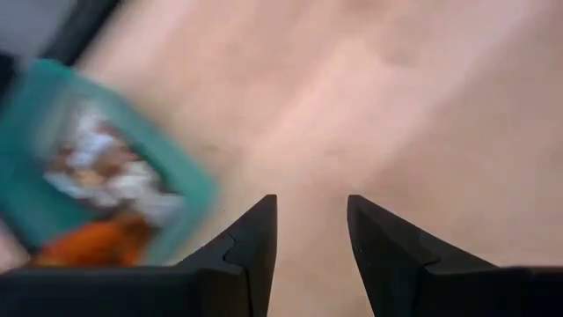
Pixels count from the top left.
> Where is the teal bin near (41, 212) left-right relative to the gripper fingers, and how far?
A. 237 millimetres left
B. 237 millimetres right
A.
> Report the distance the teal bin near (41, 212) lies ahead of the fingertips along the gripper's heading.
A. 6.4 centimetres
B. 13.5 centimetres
B.
